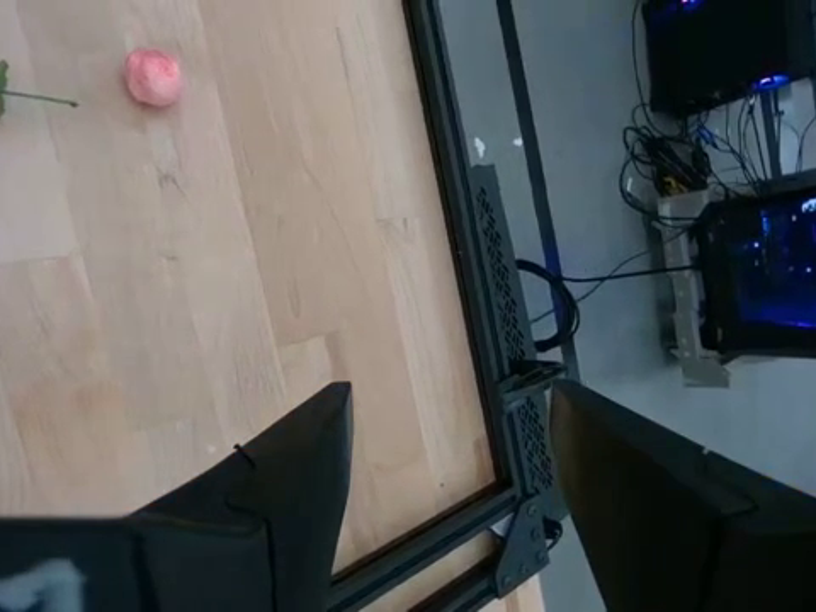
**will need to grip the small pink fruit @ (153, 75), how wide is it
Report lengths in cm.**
I'd put it at 2.8 cm.

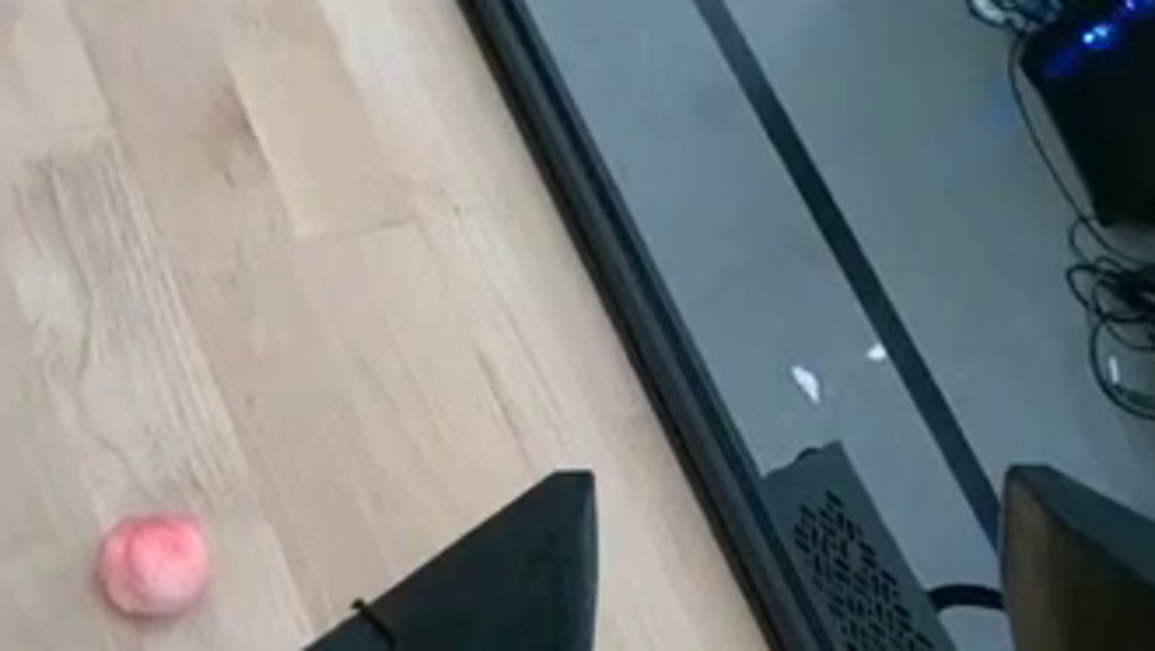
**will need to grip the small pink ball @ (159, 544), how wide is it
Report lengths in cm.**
I'd put it at 2.9 cm.

